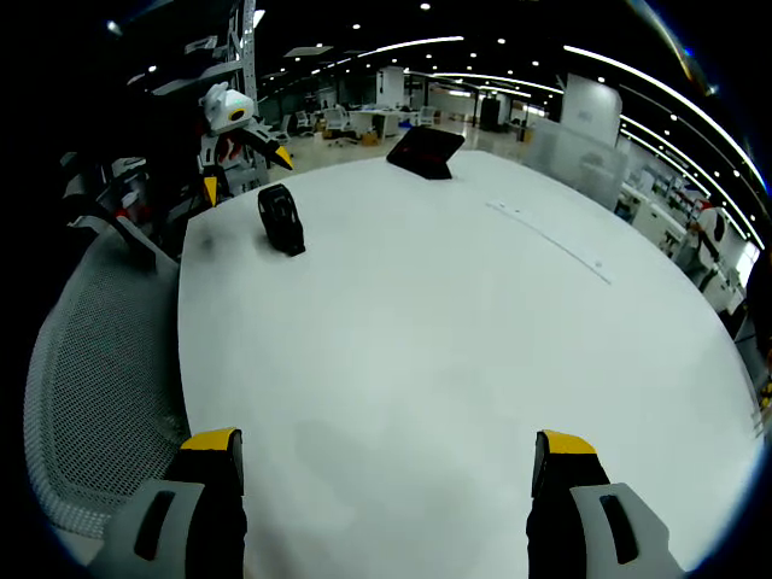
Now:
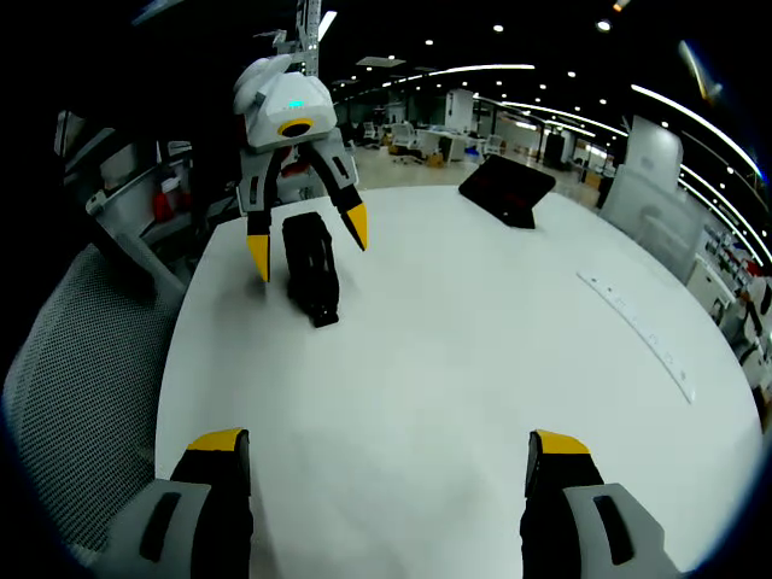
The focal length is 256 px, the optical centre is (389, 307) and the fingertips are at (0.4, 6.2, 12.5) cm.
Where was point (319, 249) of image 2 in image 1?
[287, 203]
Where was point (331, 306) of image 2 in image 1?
[299, 242]
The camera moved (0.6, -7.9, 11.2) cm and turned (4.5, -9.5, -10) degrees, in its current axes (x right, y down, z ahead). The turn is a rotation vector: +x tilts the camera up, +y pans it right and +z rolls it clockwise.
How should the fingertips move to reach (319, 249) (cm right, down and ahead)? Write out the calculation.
Same point in image 1: (287, 203)
Lens distortion: too large to triangulate
Depth by eye ~ 23.2 cm
Right of the camera ~ -6.7 cm
Down from the camera ~ -5.5 cm
Offset = (right, down, depth) - fingertips = (-6.7, -5.5, 23.2) - (0.4, 6.2, 12.5) = (-7.1, -11.7, 10.7) cm
Would closing now pinch that exact spot? no
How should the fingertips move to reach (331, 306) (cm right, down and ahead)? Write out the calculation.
Same point in image 1: (299, 242)
Lens distortion: too large to triangulate
Depth by eye ~ 24.8 cm
Right of the camera = (x - centre x) * depth / focal length = (331 - 389) * 24.8 / 256 = -5.6 cm
Down from the camera = (y - centre y) * depth / focal length = (306 - 307) * 24.8 / 256 = -0.1 cm
Offset = (right, down, depth) - fingertips = (-5.6, -0.1, 24.8) - (0.4, 6.2, 12.5) = (-6.0, -6.3, 12.3) cm
Would closing now pinch that exact spot? no
